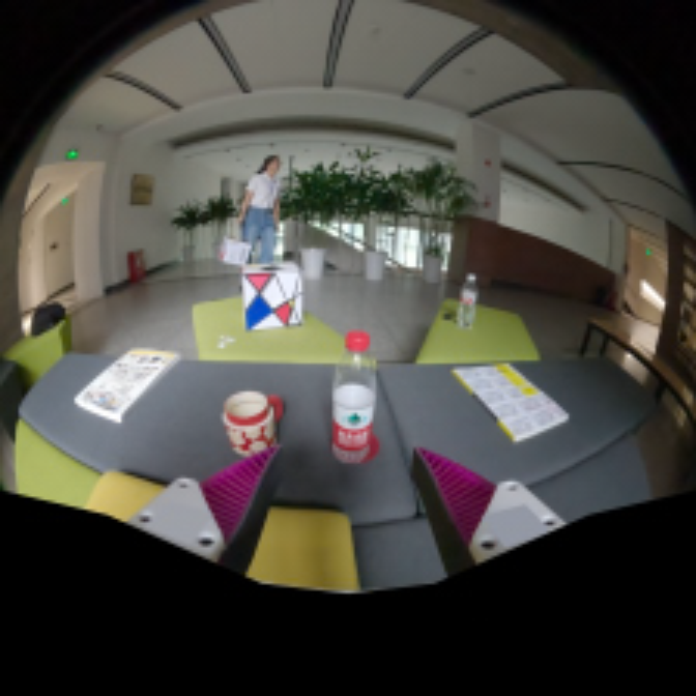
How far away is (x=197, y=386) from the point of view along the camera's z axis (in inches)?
24.01

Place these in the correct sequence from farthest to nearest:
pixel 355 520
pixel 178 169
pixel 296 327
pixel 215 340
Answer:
1. pixel 178 169
2. pixel 296 327
3. pixel 215 340
4. pixel 355 520

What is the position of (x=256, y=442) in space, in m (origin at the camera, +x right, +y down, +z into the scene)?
(-0.155, 0.161, 0.419)

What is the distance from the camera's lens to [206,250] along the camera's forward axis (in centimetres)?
573.4

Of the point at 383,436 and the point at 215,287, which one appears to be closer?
the point at 383,436

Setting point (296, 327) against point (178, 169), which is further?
point (178, 169)

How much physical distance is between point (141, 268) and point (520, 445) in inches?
227.93

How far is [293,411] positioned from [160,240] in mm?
6238

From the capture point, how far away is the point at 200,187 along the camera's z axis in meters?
5.621

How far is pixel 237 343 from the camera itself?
843mm

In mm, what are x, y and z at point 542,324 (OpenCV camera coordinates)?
(2306, -267, 2623)

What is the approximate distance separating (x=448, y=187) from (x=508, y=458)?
155.79 inches

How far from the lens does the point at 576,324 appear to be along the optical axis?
2865 millimetres

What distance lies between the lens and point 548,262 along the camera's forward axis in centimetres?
423.0

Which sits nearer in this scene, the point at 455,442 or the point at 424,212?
the point at 455,442

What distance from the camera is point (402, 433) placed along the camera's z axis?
1.722 feet

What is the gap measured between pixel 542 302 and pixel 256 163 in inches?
298.35

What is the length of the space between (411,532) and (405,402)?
1.098ft

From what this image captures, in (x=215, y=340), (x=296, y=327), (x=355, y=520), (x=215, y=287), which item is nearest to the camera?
(x=355, y=520)

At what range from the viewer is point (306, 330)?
974mm

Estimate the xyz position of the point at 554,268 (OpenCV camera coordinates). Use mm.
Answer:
(4351, -1653, 4298)

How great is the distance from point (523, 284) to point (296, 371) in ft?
17.216

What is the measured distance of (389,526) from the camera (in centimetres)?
32.8
